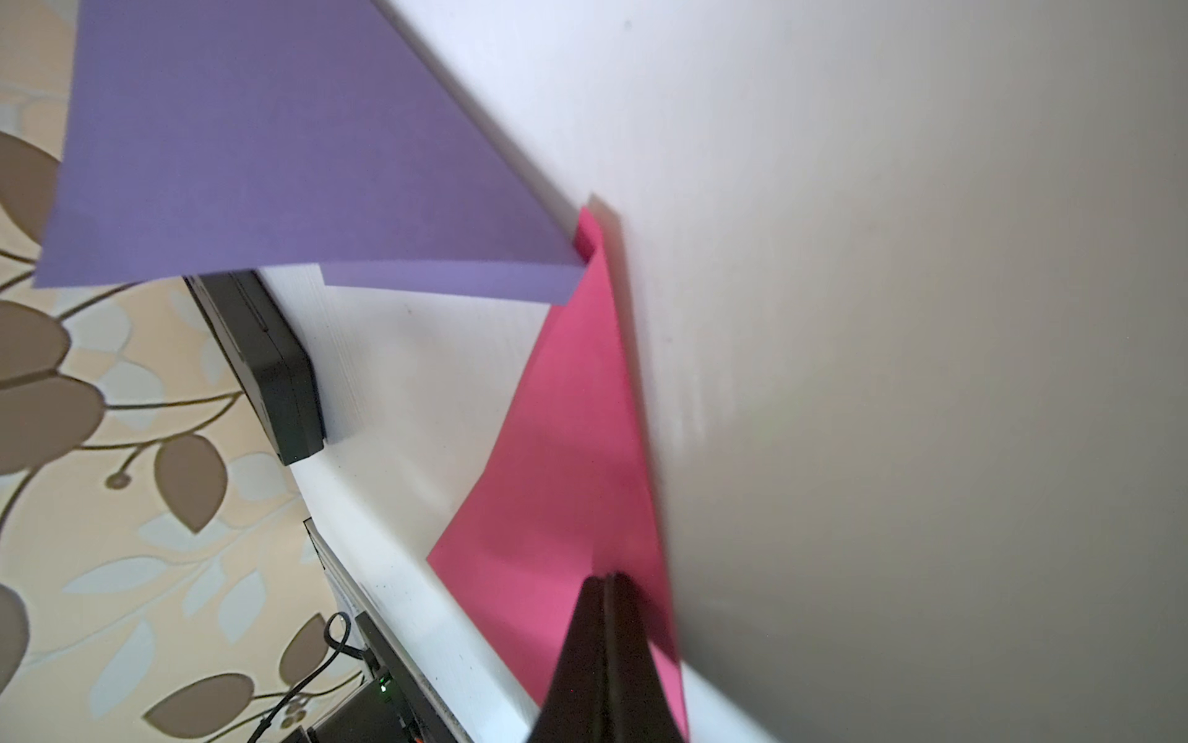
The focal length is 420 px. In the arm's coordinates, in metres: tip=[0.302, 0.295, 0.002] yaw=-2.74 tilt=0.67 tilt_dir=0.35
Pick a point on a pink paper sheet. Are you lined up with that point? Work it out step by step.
Pink paper sheet: pixel (565, 451)
Where the gripper would land if it went straight down: (606, 600)
Error right in the image ≈ -0.010 m
Error up in the image ≈ 0.035 m
Image right, in the arm's axes = (cos(yaw), sin(yaw)) = (cos(-2.74), sin(-2.74)) = (-0.920, -0.391)
Image up, in the arm's axes = (-sin(yaw), cos(yaw)) = (0.391, -0.920)
Move = error right * image right + error up * image up = -0.010 * (-0.920, -0.391) + 0.035 * (0.391, -0.920) = (0.023, -0.028) m
Target = tip + move = (0.302, 0.295) + (0.023, -0.028) = (0.325, 0.267) m
Length of the move = sqrt(0.023^2 + (-0.028)^2) = 0.036 m
Lined up (within 0.02 m)? 0.036 >= 0.02, so no
